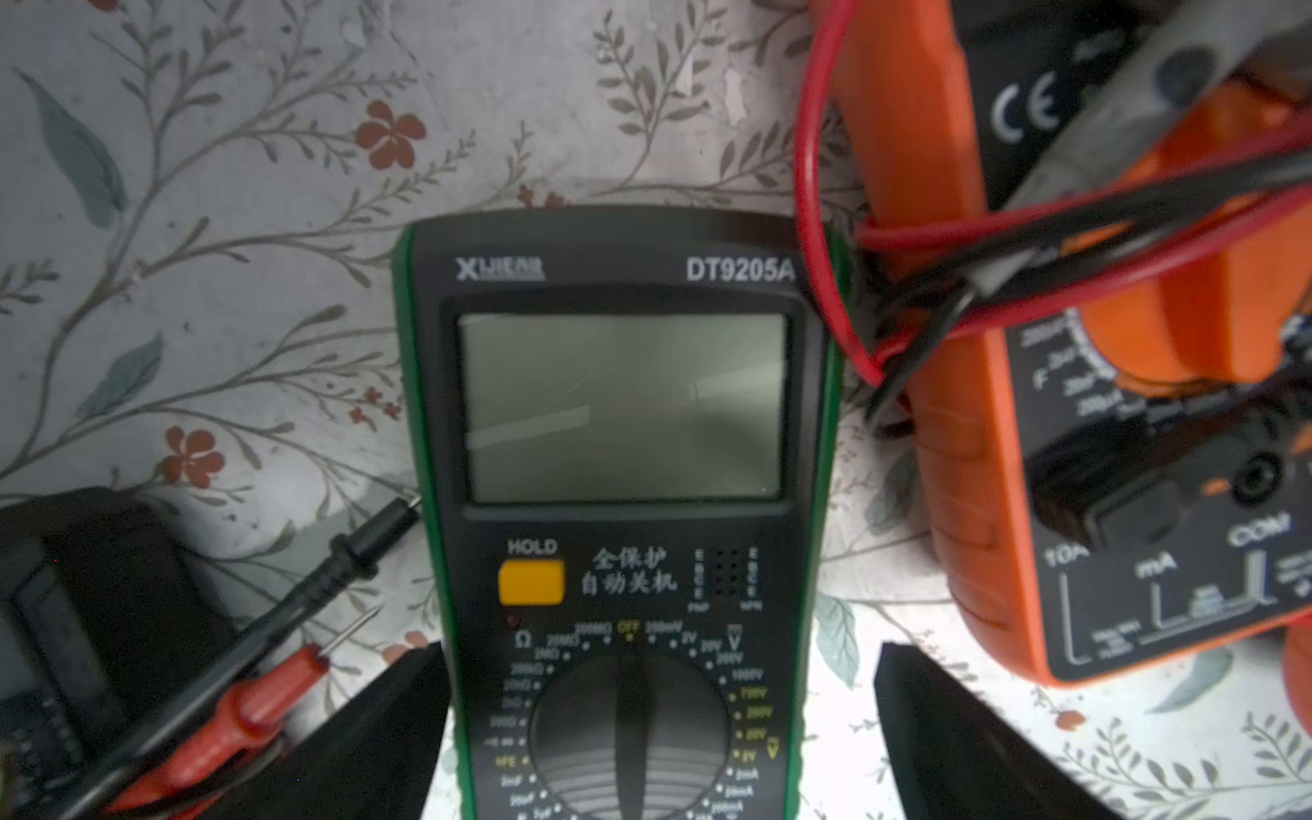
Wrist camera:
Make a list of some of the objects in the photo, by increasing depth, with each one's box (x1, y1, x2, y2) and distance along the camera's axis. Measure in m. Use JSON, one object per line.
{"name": "orange multimeter", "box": [833, 0, 1312, 685], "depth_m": 0.077}
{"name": "green black digital multimeter", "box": [395, 207, 840, 820], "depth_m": 0.085}
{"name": "black test probe", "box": [40, 498, 420, 820], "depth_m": 0.101}

